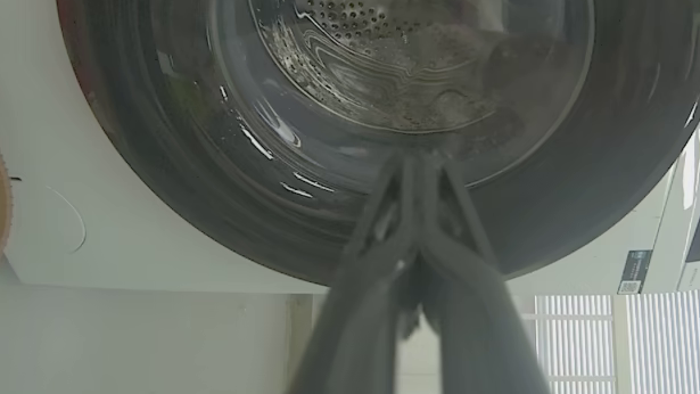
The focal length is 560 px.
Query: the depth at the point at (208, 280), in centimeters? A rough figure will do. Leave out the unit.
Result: 66
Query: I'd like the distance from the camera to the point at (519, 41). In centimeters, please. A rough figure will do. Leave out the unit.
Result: 44
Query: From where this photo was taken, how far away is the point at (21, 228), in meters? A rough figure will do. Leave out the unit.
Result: 0.65
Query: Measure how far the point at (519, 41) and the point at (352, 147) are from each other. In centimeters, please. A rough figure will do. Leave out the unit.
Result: 20
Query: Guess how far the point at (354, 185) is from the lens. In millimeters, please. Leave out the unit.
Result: 547
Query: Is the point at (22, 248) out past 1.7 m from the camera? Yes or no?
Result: no
